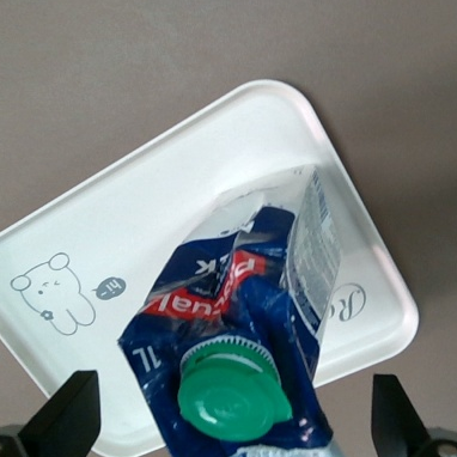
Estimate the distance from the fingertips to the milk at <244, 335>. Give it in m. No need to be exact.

0.04 metres

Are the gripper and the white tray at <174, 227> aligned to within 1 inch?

no

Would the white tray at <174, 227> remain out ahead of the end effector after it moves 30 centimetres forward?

no

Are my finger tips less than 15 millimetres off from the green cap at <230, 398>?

no

